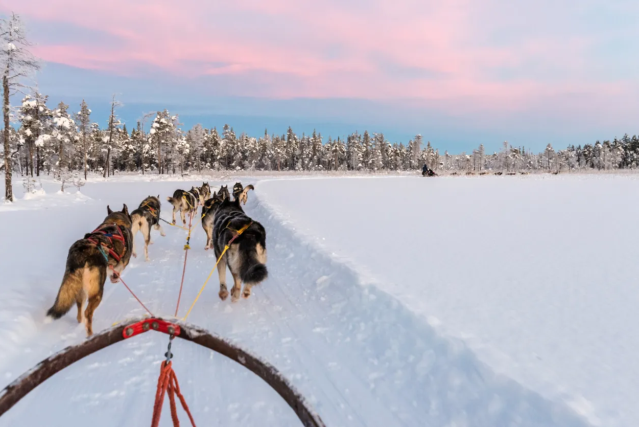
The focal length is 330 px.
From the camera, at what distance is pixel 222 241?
542 centimetres

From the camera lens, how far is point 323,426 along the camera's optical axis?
1437mm

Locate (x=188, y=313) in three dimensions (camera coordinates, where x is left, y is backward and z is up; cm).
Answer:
(189, -472, -143)

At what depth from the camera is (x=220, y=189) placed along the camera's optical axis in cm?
1352

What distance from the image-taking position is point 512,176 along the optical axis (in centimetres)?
5220

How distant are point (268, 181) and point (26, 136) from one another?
131 feet

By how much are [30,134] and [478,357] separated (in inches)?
2511

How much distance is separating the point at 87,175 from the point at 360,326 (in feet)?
189

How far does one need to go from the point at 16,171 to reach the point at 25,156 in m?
13.1

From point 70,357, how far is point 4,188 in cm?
3414

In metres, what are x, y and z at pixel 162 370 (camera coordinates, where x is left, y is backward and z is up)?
(0.81, -1.69, -0.81)

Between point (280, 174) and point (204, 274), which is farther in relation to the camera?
point (280, 174)

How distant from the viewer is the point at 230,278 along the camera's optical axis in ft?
22.0

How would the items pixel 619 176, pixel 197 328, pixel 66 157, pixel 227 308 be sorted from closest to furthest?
pixel 197 328 < pixel 227 308 < pixel 619 176 < pixel 66 157

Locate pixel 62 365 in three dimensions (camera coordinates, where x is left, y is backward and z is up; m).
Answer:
(1.18, -1.50, -0.70)

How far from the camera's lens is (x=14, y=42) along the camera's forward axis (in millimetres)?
18193

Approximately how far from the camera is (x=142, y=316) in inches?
65.9

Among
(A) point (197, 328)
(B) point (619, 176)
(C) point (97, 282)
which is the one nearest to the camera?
(A) point (197, 328)

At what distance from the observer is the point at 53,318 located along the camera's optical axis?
13.2ft

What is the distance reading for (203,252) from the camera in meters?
8.68

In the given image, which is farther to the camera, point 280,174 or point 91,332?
point 280,174

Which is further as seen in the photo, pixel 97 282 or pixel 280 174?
pixel 280 174

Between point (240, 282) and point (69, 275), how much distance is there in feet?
7.26
